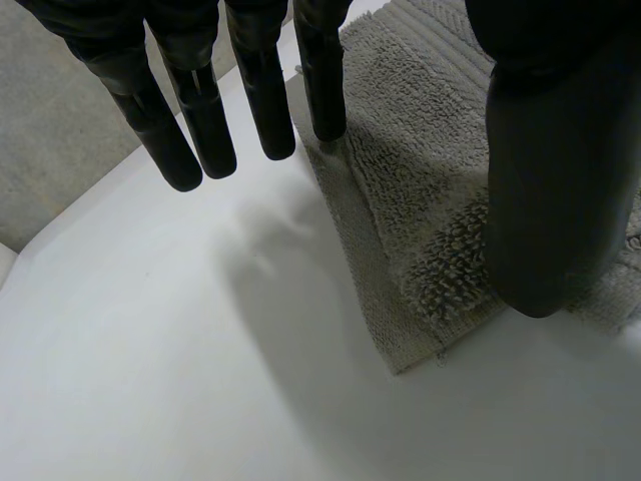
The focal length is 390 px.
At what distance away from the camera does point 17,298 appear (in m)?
0.409

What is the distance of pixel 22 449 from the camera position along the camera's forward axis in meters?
0.212

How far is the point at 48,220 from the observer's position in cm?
60.8

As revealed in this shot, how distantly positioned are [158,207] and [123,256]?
5.3cm

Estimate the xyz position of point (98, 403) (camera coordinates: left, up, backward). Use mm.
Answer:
(113, -81, -198)

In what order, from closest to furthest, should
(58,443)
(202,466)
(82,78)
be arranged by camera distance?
(202,466) → (58,443) → (82,78)

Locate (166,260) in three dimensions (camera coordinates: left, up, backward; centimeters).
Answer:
(10.1, -1.1, -25.5)

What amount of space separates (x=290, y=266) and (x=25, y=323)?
29.3 cm

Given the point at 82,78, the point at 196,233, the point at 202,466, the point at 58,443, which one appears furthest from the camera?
the point at 82,78

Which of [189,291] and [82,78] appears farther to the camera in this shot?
[82,78]

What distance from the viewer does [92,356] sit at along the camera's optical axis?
9.09 inches

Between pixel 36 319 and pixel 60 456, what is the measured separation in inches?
7.25

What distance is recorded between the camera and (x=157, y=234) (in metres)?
0.293

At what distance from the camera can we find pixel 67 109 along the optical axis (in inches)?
22.30

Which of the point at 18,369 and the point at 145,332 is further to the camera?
the point at 18,369

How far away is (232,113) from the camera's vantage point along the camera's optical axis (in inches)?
16.48

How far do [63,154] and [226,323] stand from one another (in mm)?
557

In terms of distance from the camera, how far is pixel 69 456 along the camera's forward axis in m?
0.184

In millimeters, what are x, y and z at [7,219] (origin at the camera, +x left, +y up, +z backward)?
(472, 36, -586)

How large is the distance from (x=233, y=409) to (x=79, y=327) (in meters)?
0.177

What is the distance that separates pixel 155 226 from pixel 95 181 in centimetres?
39.5

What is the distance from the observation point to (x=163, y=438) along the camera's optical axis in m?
0.158

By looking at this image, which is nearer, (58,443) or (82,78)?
(58,443)
